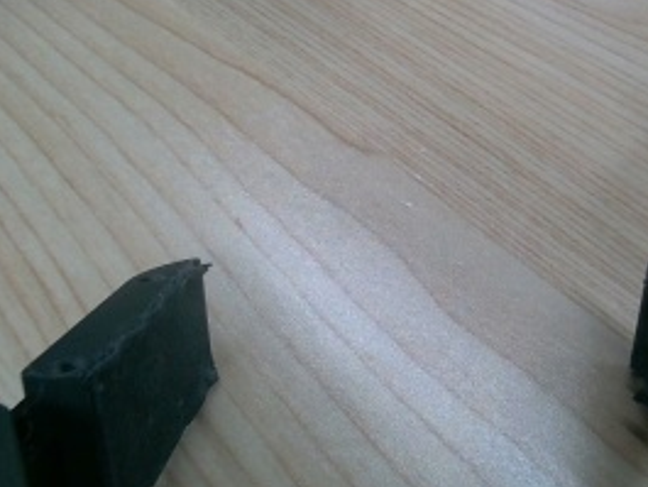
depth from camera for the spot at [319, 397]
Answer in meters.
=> about 0.097 m
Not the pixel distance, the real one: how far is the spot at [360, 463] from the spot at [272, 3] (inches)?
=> about 5.0 in
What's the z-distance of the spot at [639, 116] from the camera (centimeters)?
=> about 12.4 cm
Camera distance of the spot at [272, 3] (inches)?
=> about 6.1 in
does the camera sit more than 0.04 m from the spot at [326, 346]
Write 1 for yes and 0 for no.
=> 1
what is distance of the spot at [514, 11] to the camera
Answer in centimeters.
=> about 14.7 cm
